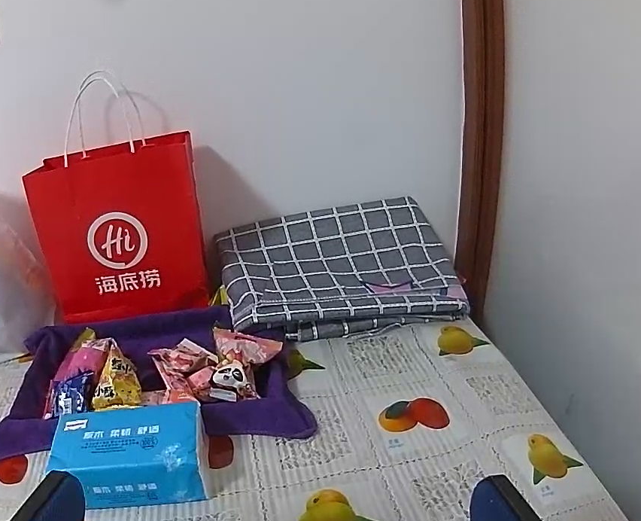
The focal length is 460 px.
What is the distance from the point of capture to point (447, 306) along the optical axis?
2.138 feet

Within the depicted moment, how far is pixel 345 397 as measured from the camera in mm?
522

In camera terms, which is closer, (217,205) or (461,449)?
(461,449)

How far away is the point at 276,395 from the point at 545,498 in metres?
0.302

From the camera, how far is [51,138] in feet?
2.004

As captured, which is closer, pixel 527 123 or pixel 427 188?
pixel 527 123

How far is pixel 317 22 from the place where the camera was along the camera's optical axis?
646 mm

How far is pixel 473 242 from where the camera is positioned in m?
0.819

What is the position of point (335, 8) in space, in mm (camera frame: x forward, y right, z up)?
(643, 31, 392)

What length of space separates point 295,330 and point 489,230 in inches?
16.35

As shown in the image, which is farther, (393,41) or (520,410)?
(393,41)

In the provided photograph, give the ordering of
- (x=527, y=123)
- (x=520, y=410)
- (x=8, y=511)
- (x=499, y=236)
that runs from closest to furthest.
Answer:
1. (x=8, y=511)
2. (x=520, y=410)
3. (x=527, y=123)
4. (x=499, y=236)

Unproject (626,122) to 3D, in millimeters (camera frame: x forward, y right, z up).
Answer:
(463, 373, 186)

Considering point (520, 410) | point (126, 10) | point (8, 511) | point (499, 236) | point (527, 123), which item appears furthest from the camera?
point (499, 236)

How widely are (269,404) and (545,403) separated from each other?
0.480 m

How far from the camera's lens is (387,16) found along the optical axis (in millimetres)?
663

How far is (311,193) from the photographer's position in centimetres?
75.8

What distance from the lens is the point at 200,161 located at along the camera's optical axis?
2.273 feet

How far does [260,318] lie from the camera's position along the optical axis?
1.891 ft

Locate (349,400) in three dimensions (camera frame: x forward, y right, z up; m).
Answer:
(0.519, 0.035, -0.161)

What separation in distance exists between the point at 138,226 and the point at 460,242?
56.3cm

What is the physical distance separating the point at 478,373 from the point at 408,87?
0.457 metres

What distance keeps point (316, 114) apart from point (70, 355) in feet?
1.639
